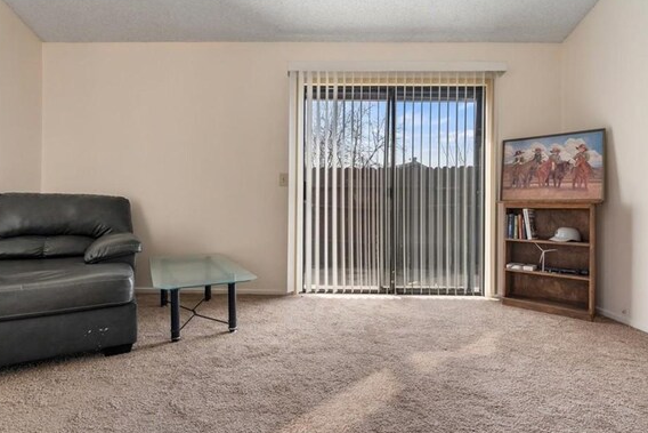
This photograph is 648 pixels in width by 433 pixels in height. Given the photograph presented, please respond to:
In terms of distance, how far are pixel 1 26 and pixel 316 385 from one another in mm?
3508

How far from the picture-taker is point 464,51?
3.20 m

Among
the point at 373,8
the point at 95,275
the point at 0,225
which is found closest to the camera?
the point at 95,275

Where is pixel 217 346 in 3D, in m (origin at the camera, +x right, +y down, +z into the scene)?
(-0.64, 0.77, 2.01)

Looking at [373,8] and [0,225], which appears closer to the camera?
[0,225]

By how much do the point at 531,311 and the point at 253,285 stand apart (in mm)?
2354

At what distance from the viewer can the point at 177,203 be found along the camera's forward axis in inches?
125

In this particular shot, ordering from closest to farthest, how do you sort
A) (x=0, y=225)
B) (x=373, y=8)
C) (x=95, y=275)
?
(x=95, y=275) < (x=0, y=225) < (x=373, y=8)

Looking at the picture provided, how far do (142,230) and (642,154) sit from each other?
402 centimetres

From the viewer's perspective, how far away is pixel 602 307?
110 inches

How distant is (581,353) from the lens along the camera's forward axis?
80.2 inches

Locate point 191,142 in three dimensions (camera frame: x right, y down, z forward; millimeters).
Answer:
(-1259, -701, 3175)

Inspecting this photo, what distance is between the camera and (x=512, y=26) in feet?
9.81

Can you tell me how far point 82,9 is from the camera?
2685 millimetres

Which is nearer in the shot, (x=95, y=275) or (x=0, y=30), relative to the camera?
(x=95, y=275)

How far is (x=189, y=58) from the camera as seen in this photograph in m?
3.15

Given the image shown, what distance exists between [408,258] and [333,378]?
1.72m

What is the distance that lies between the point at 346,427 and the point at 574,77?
3.42m

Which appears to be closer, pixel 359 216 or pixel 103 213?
pixel 103 213

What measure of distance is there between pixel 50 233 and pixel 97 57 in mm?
1729

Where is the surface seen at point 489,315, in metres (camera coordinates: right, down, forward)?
(1.27, 0.76, 2.68)

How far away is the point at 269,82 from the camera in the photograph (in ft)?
10.5

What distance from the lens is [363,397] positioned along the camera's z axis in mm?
1531
